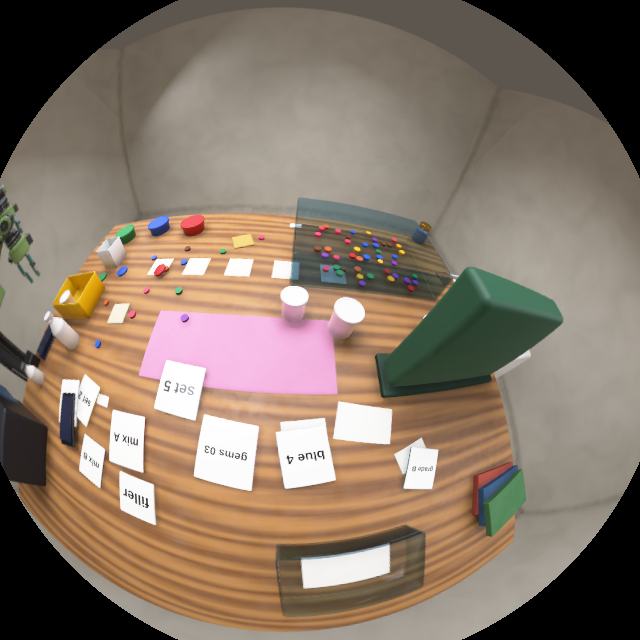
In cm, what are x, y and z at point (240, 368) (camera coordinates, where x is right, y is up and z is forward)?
(-18.9, -11.5, 46.8)

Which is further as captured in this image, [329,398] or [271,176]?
[271,176]

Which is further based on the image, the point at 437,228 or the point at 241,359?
the point at 437,228

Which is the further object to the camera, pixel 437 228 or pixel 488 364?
pixel 437 228

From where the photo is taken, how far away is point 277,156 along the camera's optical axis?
1807 millimetres

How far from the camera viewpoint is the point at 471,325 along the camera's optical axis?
0.254m

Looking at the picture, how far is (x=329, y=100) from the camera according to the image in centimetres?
128.3

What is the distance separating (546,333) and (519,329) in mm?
206

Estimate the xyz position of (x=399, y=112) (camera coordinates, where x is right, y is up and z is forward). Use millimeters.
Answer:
(840, 2192, 1336)

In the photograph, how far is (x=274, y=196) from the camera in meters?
2.232

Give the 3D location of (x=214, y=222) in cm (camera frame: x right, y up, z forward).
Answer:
(-47.5, 43.9, 79.8)

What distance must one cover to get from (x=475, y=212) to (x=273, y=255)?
8.227ft

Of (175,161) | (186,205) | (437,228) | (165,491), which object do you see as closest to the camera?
(165,491)

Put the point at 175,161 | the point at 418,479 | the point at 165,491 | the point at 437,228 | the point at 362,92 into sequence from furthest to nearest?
the point at 437,228, the point at 175,161, the point at 362,92, the point at 418,479, the point at 165,491

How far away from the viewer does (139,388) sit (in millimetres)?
376

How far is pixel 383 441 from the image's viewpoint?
0.422 meters

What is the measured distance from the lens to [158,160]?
149.2 centimetres

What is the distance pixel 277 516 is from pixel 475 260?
8.860ft

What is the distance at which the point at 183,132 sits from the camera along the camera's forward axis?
4.316 feet

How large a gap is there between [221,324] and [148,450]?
15.15 inches

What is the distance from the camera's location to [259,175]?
6.489 ft

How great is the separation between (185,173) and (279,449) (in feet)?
9.566

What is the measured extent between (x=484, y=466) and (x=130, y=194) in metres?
3.959
